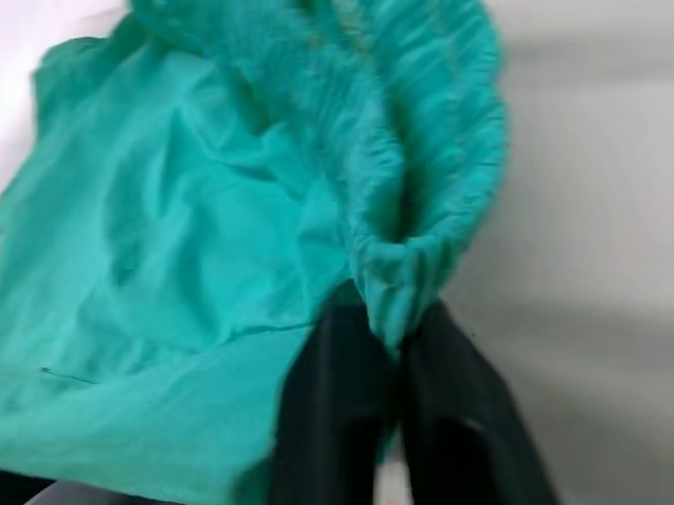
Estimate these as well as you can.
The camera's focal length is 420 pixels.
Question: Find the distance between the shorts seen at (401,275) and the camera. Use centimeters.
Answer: around 6.5 centimeters

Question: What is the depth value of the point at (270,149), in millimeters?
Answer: around 150 millimeters

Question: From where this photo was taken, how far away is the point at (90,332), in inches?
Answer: around 6.5 inches

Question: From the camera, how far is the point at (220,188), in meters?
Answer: around 0.167 meters

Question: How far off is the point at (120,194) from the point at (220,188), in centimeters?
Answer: around 5.9 centimeters

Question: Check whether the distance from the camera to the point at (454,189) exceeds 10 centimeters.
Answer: no

